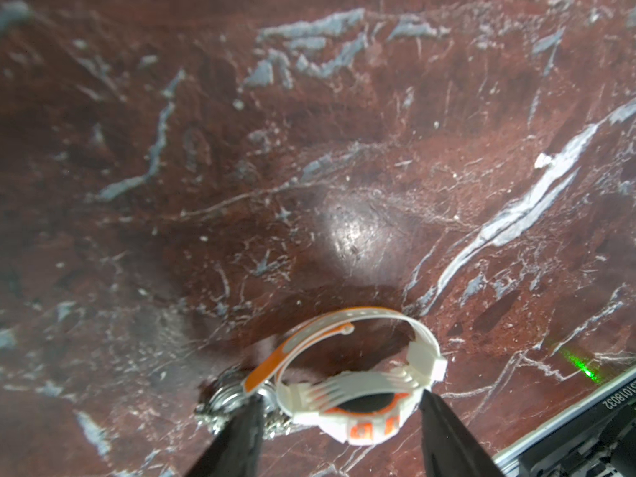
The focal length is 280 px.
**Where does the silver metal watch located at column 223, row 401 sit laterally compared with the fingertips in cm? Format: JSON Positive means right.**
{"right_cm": -4.5}

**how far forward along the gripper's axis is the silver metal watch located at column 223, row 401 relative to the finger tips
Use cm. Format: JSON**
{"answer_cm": 0.8}

